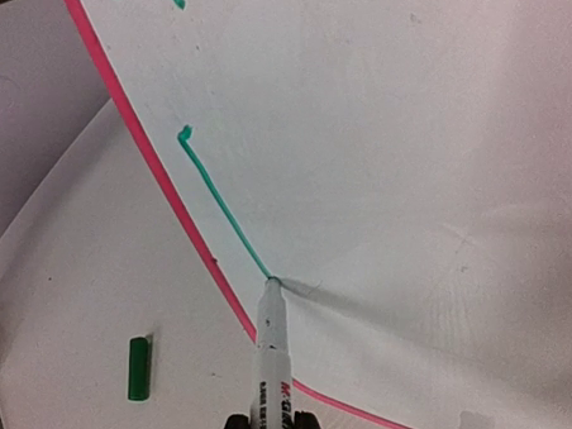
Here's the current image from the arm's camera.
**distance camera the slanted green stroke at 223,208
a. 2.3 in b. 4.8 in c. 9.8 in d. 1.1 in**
b

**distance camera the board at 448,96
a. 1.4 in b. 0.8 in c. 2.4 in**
c

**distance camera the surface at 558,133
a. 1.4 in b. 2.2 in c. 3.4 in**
b

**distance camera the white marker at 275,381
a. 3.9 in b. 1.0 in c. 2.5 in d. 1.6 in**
a

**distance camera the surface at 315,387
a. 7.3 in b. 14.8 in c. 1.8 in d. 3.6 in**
a

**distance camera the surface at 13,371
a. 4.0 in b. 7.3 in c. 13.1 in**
c

